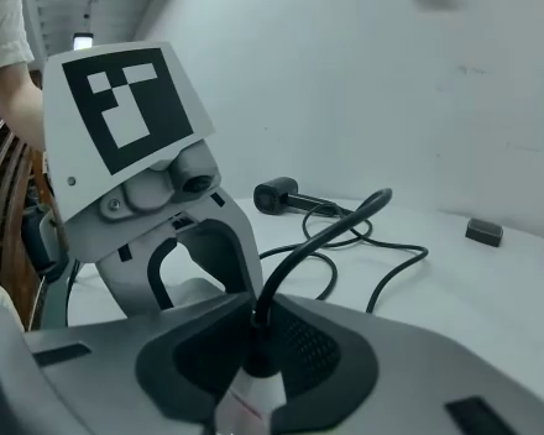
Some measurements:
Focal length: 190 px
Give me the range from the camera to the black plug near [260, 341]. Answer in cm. roughly 8.3 cm
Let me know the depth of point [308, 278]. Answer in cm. roughly 21.8 cm
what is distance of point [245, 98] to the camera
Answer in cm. roughly 59.5 cm
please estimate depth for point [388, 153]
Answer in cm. roughly 38.6 cm
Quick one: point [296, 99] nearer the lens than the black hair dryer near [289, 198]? no
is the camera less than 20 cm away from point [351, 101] no
